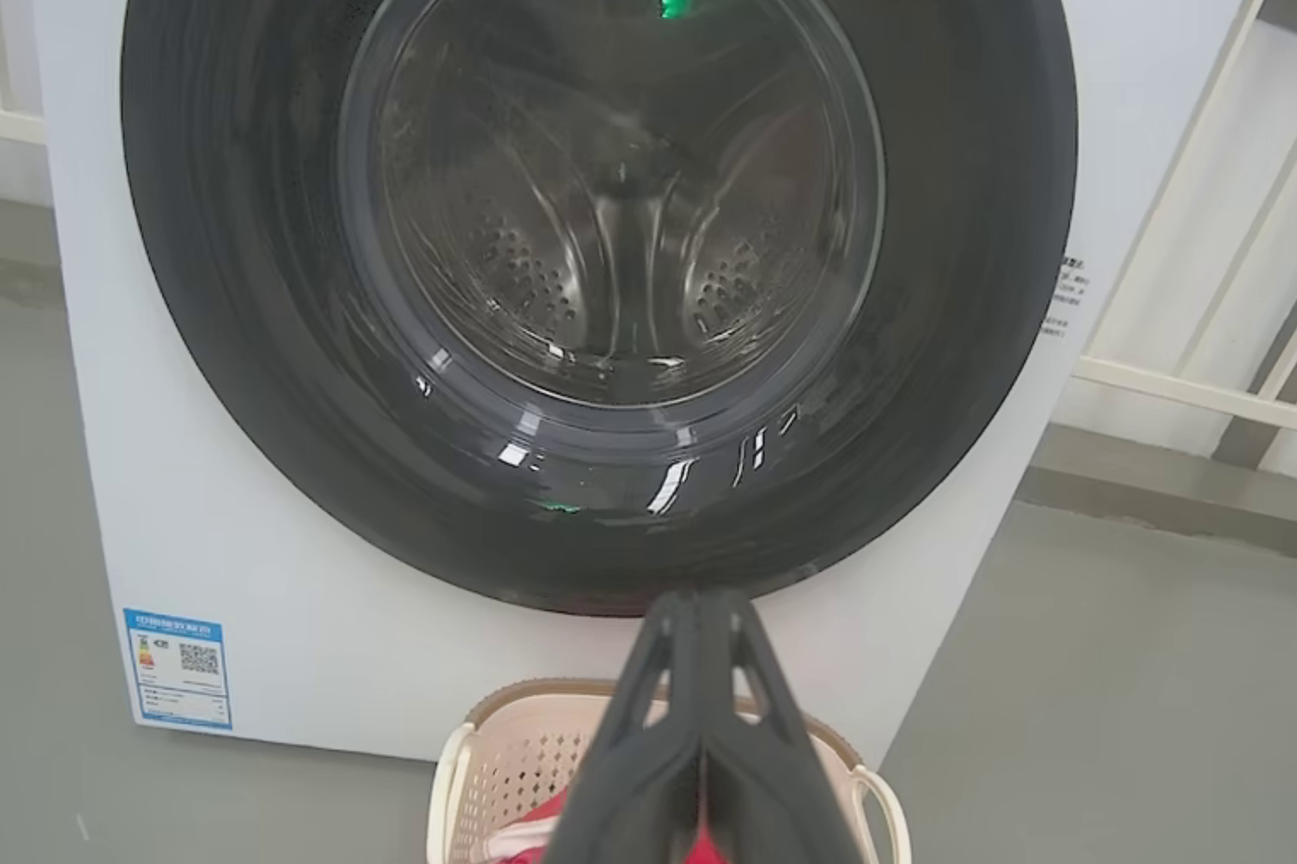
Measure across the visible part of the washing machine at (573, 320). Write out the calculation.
Real size ≈ 60.6 cm
Edges: (69, 320), (1091, 320)
Size in pixels = 1091 - 69 = 1022 px
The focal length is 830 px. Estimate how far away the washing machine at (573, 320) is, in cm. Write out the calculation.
Depth = focal length * real size / size in pixels = 830 * 60.6 / 1022 = 49.2 cm
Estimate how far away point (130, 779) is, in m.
0.619
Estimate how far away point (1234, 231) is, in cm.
146.3
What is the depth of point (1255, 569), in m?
1.473
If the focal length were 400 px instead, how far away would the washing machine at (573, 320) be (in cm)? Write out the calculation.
Depth = focal length * real size / size in pixels = 400 * 60.6 / 1022 = 23.7 cm
